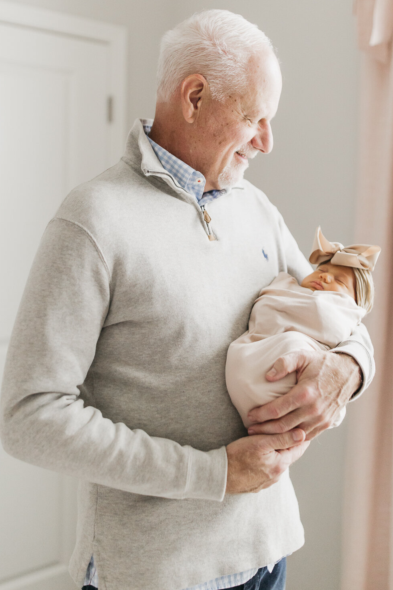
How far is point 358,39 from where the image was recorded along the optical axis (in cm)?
145

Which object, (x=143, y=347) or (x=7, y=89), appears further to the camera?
(x=7, y=89)

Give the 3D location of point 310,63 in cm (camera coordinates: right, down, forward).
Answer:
(41, -84, 186)

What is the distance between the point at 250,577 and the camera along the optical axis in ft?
3.42

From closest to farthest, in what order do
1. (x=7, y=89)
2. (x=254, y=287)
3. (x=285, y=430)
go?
(x=285, y=430)
(x=254, y=287)
(x=7, y=89)

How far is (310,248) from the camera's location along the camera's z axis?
1.94 m

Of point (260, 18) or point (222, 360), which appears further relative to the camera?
point (260, 18)

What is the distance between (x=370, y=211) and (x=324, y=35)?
2.29 feet

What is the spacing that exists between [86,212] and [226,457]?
0.50 meters

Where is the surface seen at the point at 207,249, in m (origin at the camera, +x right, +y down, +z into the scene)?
(0.02, -0.09, 1.05)

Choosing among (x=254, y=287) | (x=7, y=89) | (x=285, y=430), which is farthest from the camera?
(x=7, y=89)

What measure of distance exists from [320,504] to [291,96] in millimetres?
1523

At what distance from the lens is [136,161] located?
1056 millimetres

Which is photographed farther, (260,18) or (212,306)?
(260,18)

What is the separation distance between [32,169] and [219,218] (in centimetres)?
127

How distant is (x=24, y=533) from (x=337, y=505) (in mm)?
1300

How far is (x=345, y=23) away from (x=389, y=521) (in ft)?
5.32

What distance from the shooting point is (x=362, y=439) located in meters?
1.57

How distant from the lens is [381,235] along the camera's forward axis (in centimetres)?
151

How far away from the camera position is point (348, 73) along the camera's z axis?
174 cm

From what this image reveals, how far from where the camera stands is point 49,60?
2104mm

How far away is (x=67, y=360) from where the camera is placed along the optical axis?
34.0 inches

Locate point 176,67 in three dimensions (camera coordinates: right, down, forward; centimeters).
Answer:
(-4, -48, 107)
